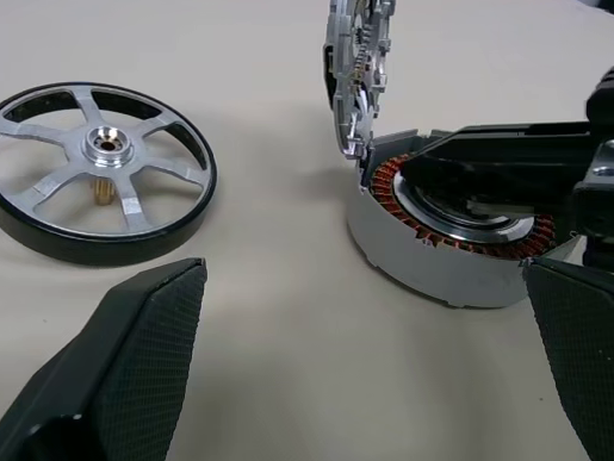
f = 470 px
Work out how far the point at (432, 141) is from the camera's viewpoint.
Maybe 21.9 centimeters.
What's the depth of the point at (273, 328) in this frame?
The point at (273, 328) sits about 15.6 centimeters away.
What's the straight distance from the point at (611, 460) over to the point at (349, 385)?
That's roughly 8.2 centimeters.
